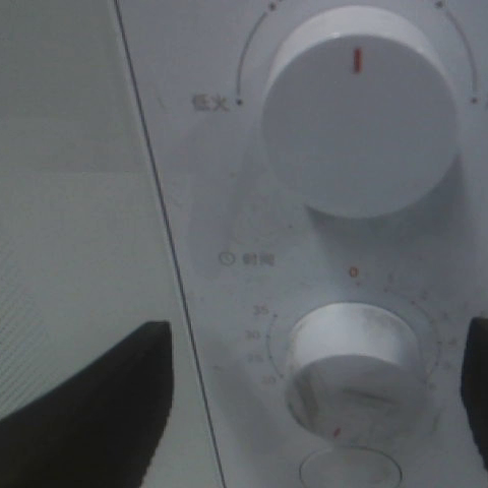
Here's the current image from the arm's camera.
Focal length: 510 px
From the wrist cam's point of view, where is the button relative to the gripper's aim, horizontally and vertically? Round it. Tell me briefly.
Answer: I'd say 0.01 metres right and 0.07 metres down.
what's the forward distance to the button from the fingertips along the gripper's pointing direction
Round it. Tell me briefly.
Answer: Looks like 0.04 metres.
